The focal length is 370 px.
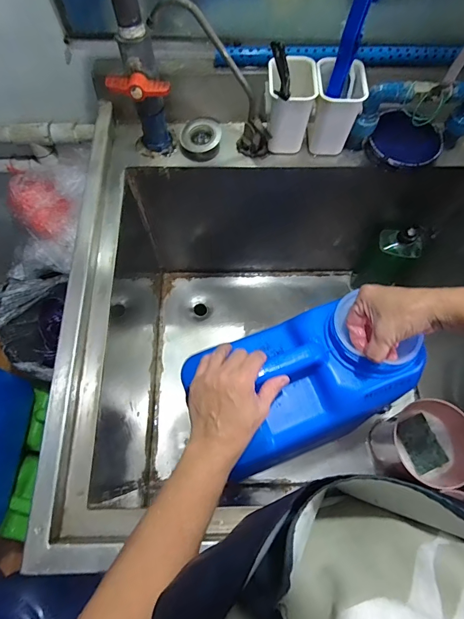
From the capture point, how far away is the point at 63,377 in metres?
0.451

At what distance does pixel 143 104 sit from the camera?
565mm

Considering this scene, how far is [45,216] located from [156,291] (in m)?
0.295

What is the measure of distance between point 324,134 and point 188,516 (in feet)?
1.839

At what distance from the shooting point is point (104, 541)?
0.406 metres

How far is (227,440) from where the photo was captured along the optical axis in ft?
1.262

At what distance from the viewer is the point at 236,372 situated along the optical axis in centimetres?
40.4

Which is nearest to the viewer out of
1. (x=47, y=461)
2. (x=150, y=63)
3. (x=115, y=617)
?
(x=115, y=617)

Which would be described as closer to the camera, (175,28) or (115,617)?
(115,617)

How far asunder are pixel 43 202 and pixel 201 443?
67.6 centimetres

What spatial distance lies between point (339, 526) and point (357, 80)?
0.592 m

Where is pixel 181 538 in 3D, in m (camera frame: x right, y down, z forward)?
(-0.045, 0.203, 0.327)

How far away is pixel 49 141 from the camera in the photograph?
0.735 meters

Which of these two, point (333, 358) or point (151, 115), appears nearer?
point (333, 358)

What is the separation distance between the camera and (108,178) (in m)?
0.598

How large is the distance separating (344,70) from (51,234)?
65.8 centimetres

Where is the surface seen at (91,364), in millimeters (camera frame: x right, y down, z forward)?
(-185, 73, 486)

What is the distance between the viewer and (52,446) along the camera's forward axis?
16.49 inches

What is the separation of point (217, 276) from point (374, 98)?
540 mm

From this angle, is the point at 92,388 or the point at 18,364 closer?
the point at 92,388

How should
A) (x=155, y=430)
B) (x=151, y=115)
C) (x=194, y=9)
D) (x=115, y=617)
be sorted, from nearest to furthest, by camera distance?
(x=115, y=617) < (x=194, y=9) < (x=151, y=115) < (x=155, y=430)

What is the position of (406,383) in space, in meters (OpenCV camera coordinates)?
(0.234, 0.099, 0.493)

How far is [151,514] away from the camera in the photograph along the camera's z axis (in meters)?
0.342
